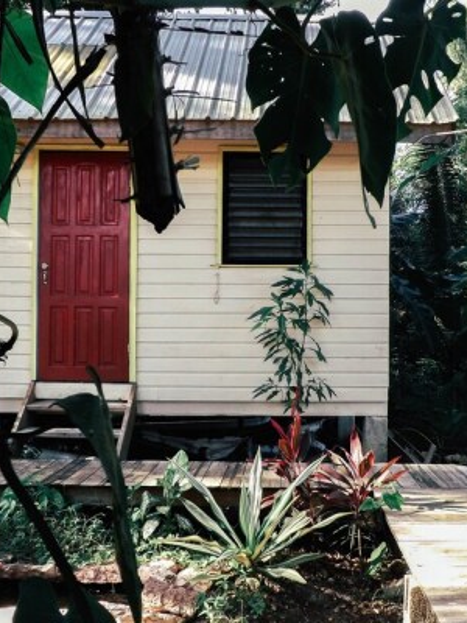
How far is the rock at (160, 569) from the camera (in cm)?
409.0
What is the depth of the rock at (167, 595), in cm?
380.9
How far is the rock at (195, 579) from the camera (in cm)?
409.4
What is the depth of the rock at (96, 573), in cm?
395.5
